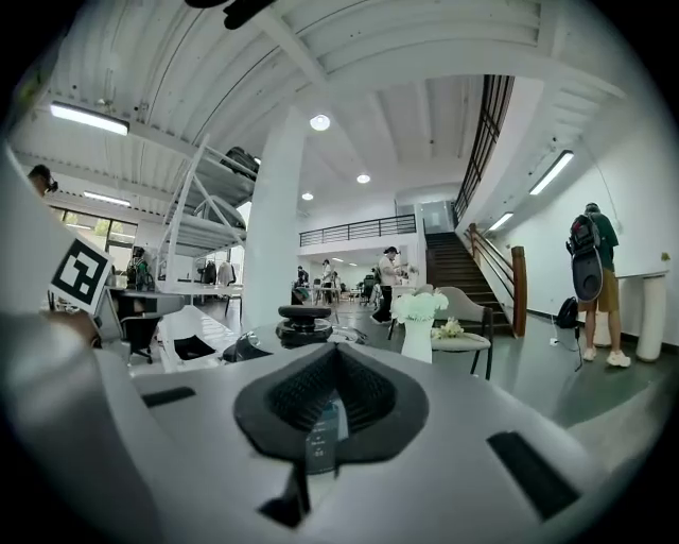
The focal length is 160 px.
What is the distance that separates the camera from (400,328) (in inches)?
101.62

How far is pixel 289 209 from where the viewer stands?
1072 millimetres

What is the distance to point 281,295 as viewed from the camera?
992mm

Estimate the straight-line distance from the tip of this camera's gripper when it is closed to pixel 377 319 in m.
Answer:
3.27

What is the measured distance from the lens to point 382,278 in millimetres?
3065

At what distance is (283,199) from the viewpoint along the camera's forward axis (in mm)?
1030

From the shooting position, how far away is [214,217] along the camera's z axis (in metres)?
0.91

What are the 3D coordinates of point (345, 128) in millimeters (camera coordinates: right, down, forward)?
(223, -4626, 4358)

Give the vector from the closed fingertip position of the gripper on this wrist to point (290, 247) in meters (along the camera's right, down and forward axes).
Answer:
(-0.327, -0.189, 0.965)

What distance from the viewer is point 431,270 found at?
2.19 m

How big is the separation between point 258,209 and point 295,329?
3.165ft

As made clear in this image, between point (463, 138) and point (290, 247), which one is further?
point (463, 138)

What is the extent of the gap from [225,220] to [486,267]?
444.0cm

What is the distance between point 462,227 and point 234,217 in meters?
5.64

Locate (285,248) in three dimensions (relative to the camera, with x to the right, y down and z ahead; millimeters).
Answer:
(-355, -126, 1043)

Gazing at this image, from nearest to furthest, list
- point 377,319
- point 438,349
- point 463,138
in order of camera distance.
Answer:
point 438,349
point 377,319
point 463,138

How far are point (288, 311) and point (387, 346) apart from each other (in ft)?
6.56

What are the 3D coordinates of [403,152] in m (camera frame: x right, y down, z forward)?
(2.539, -4.464, 5.229)

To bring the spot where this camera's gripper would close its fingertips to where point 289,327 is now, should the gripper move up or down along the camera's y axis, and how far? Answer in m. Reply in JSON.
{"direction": "down", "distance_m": 0.051}

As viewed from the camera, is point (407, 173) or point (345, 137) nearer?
point (345, 137)

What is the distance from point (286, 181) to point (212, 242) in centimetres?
96.1

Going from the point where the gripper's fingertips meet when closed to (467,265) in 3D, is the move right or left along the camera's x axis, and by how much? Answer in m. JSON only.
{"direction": "right", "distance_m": 3.167}

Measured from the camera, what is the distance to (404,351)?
390 mm

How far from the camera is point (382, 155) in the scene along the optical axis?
5518mm

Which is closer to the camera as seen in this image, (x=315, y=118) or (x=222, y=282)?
(x=315, y=118)

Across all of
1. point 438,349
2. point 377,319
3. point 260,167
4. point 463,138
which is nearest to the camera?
point 438,349

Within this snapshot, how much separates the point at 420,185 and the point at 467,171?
246.0cm
